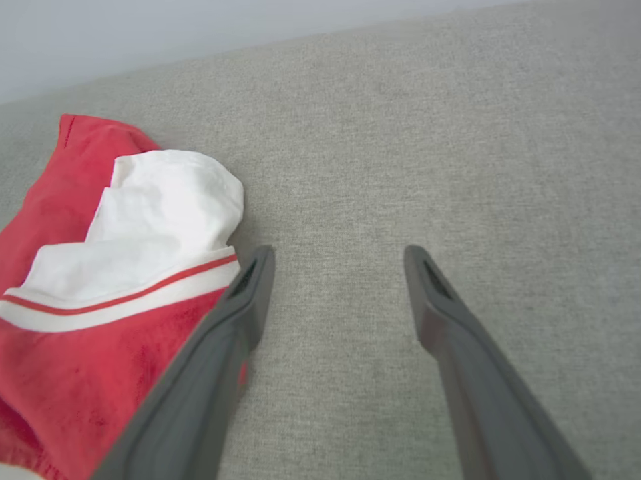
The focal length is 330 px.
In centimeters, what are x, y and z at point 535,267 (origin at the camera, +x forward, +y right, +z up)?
(16.3, 11.1, -1.4)

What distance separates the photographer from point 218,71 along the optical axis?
316mm

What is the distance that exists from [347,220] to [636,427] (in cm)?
16.7

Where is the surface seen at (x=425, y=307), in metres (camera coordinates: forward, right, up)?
(0.084, 0.027, -0.017)

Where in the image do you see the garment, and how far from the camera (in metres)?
[76,301], 0.163 metres

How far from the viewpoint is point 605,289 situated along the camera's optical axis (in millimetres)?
151

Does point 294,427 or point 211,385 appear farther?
point 294,427

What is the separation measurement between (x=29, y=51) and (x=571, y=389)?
787 millimetres

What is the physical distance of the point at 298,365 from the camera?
0.558 feet

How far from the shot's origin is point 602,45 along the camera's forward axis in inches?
8.73

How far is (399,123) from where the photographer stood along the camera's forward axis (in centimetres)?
22.4

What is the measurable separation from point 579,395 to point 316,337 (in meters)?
0.12

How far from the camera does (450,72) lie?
0.784ft

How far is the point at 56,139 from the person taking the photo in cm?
32.2

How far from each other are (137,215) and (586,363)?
244 millimetres

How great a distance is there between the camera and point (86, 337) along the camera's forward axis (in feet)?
0.49

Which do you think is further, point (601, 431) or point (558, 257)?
point (558, 257)

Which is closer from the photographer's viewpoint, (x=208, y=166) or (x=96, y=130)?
(x=208, y=166)
